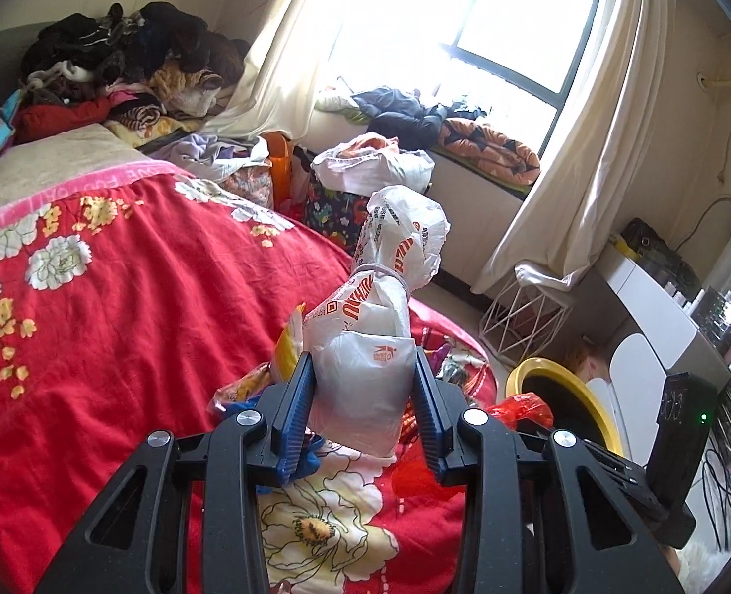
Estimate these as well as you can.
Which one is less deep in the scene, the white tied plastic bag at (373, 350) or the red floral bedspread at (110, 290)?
The white tied plastic bag.
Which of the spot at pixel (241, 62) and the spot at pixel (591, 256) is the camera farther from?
The spot at pixel (241, 62).
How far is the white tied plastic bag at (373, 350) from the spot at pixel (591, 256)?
~1.44 meters.
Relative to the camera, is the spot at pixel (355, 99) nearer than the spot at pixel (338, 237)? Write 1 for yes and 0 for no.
0
